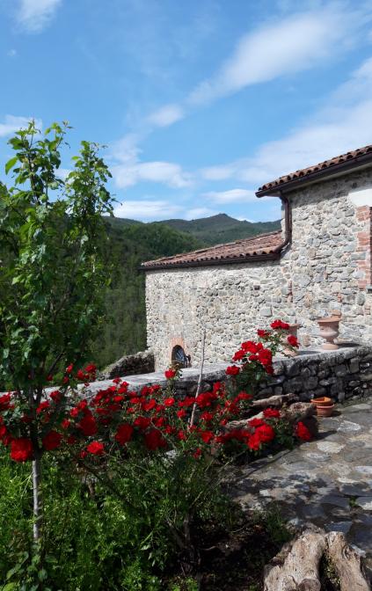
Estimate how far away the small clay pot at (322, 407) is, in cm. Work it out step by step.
Endpoints: (311, 403), (334, 403)
True span ~ 30.7 cm
Span in the image = 334 - 311 = 23 px
Focal length ~ 420 px
Distance from the camera = focal length * true span / span in the image = 420 * 30.7 / 23 = 560.6 cm
